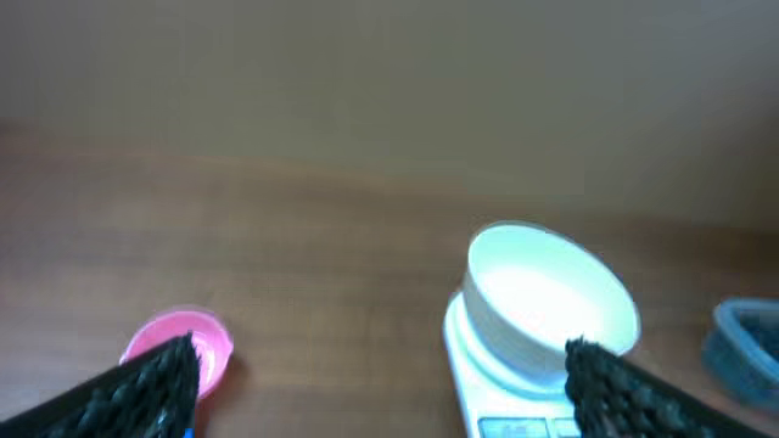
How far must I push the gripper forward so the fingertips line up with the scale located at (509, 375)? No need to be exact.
around 19 cm
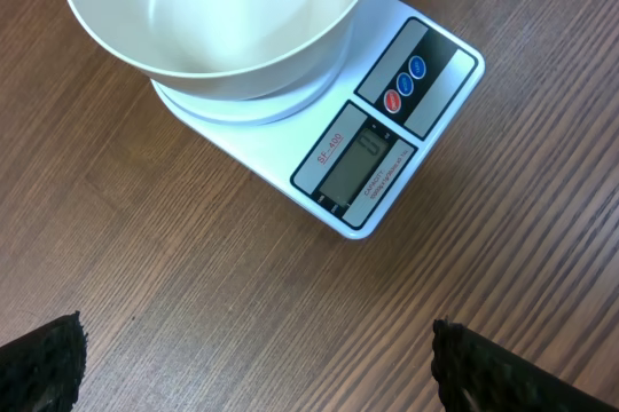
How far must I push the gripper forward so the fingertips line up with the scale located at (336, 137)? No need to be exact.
around 17 cm
